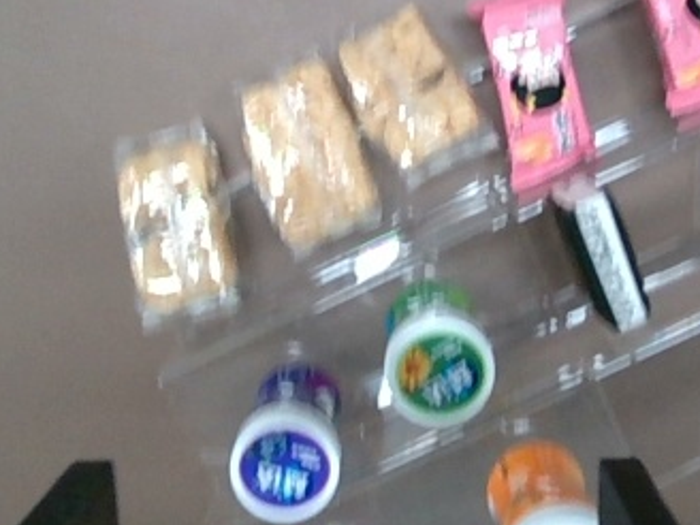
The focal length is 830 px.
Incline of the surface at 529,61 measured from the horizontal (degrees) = 3
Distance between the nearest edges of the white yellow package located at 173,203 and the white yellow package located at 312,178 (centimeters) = 1.8
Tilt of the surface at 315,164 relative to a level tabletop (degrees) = 20
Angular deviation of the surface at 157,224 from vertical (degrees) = 80
